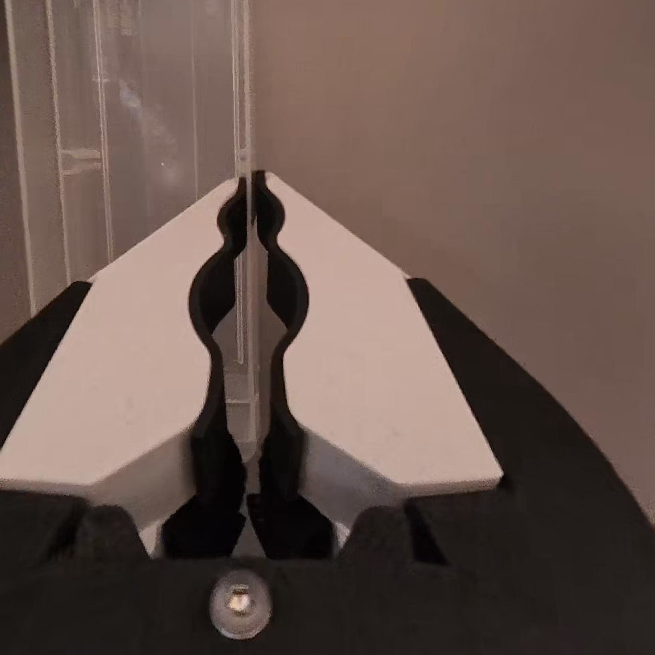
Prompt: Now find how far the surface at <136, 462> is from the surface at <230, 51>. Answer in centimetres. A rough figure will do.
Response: 14 centimetres

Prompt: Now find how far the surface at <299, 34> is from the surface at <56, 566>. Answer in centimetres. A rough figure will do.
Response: 18 centimetres

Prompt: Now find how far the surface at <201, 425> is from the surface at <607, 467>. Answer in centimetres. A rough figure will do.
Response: 5 centimetres

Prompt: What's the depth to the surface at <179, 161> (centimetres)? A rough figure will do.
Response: 17 centimetres

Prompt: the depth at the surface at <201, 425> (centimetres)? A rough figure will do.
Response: 7 centimetres

